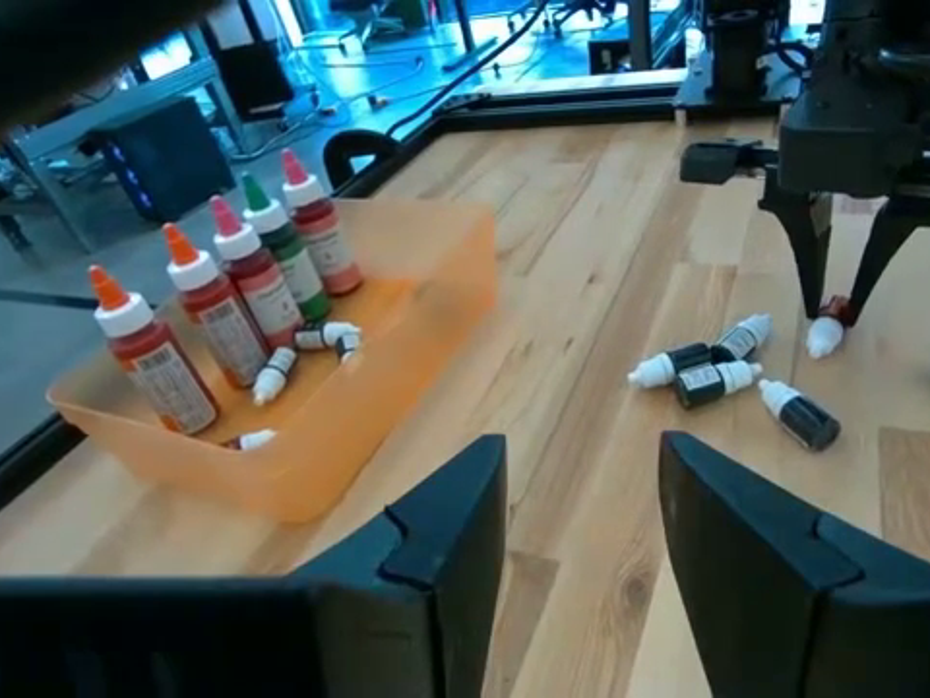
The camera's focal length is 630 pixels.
Along where the gripper points, the separation between its tips and the orange tray at <423, 243> is 40 cm.
The straight-line distance between the gripper tips and the white cap at <126, 318> is 35 cm.
The sideways correction needed to align the end effector with the small vial at <806, 419> is 13 cm to the right.
The axial distance from the jaws to the small vial at <806, 419> is 18 cm.
Relative to the jaws, the side-to-side position of the orange tray at <423, 243> is 9 cm to the left.
